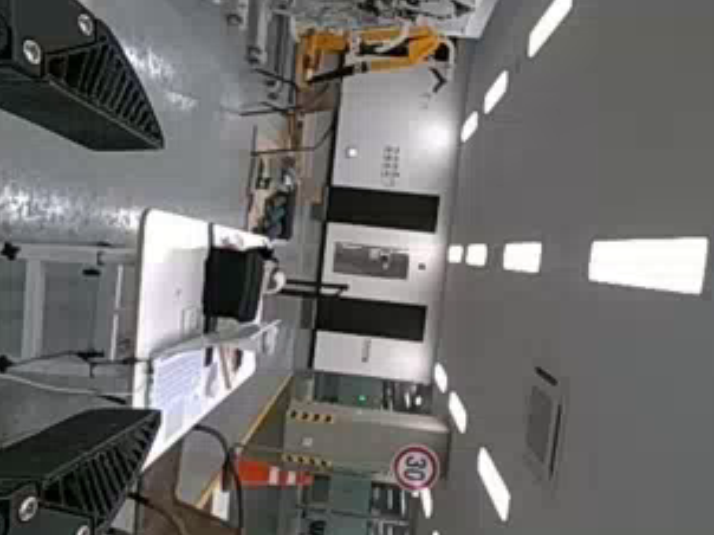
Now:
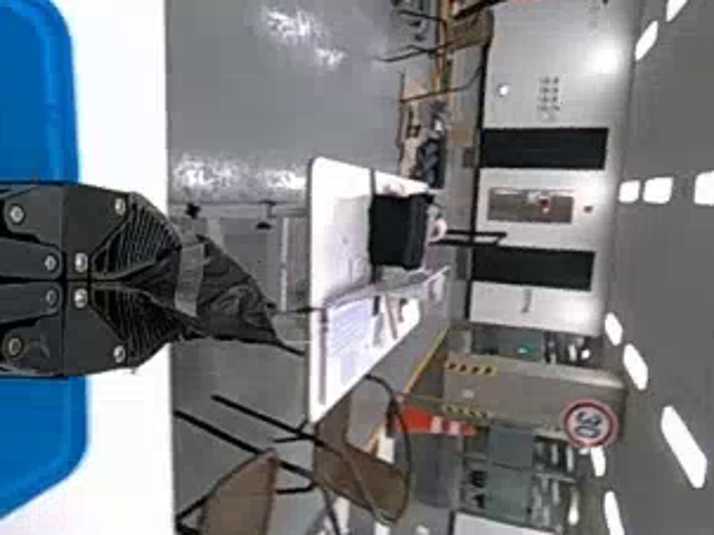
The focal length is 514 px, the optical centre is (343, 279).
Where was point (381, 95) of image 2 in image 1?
[233, 146]
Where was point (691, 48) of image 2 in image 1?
[501, 139]
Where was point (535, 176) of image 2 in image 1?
[376, 233]
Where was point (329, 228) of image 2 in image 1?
[162, 278]
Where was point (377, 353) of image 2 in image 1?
[207, 404]
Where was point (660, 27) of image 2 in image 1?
[480, 117]
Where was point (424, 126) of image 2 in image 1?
[274, 179]
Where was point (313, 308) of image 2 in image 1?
[138, 359]
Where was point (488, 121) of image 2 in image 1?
[336, 180]
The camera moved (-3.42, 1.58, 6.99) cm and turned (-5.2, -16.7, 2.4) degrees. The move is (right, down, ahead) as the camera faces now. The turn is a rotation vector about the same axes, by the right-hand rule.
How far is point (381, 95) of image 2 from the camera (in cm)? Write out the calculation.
Match in image 1: (233, 146)
Lens distortion: small
Corrected for the turn = (233, 146) rotated by (5.2, 16.7, -2.4) degrees = (377, 100)
Parallax in y = 100 - 95 = 5 px, too small to triangulate
Depth by eye ≈ 389.8 cm
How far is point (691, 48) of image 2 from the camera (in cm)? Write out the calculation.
Match in image 1: (501, 139)
Lens distortion: small
Corrected for the turn = (501, 139) rotated by (5.2, 16.7, -2.4) degrees = (687, 50)
Parallax in x = 687 - 691 = -4 px, too small to triangulate
Depth by eye ≈ 532.6 cm
